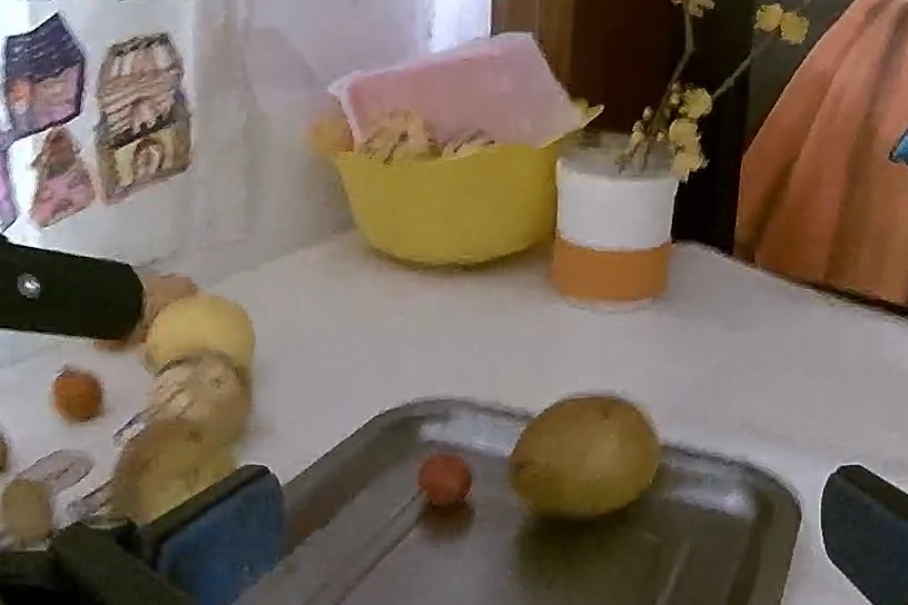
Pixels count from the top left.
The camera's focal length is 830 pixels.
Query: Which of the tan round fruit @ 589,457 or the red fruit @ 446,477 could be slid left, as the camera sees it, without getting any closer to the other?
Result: the red fruit
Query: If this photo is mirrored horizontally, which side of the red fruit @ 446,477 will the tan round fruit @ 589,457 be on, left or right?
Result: left
